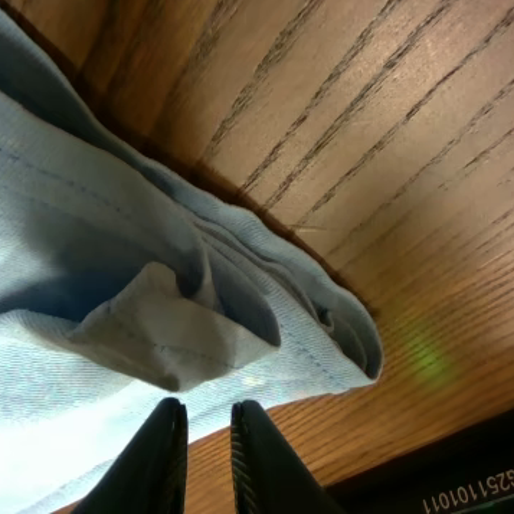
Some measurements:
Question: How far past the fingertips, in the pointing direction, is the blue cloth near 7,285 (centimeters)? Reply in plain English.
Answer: Roughly 2.9 cm.

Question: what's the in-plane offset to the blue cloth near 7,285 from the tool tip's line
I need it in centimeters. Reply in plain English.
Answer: You'd go 4.9 cm to the left and 1.6 cm up.

